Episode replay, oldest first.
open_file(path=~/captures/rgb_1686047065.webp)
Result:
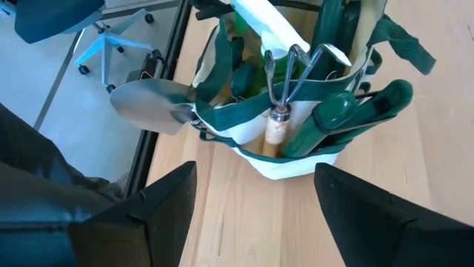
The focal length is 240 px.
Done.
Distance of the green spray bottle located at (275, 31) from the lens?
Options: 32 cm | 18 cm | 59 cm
18 cm

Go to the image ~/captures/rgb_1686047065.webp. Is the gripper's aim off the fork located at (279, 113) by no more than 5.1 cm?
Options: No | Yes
Yes

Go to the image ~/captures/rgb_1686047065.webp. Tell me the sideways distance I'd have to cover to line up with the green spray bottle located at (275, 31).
Right by 2 cm.

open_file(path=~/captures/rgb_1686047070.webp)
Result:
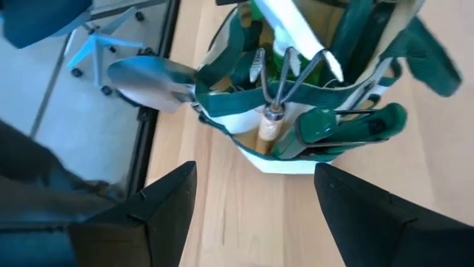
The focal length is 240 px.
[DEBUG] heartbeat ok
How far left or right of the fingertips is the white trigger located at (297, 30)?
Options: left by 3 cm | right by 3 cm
right by 3 cm

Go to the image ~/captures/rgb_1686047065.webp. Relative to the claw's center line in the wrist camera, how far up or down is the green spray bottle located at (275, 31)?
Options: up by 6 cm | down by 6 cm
up by 6 cm

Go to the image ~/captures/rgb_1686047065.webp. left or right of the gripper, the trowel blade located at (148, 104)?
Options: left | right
left

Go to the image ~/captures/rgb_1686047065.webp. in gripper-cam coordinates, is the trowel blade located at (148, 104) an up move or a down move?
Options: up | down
up

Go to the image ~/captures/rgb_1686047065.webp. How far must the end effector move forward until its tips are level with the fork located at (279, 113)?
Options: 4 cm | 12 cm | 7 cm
7 cm

